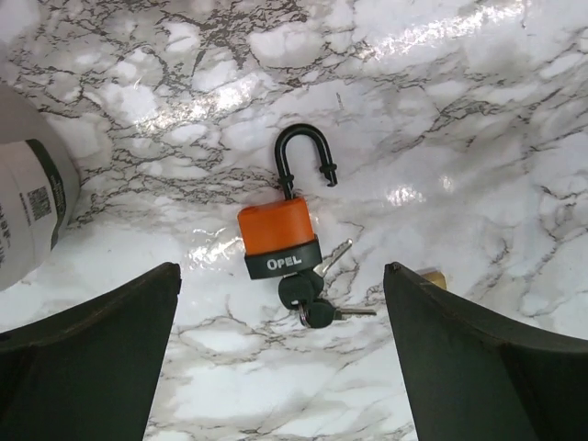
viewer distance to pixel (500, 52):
20.2 centimeters.
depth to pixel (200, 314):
25.2 centimeters.
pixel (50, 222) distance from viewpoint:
18.8 centimeters.
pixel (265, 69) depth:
20.1 centimeters.
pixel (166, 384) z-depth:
27.1 centimeters.
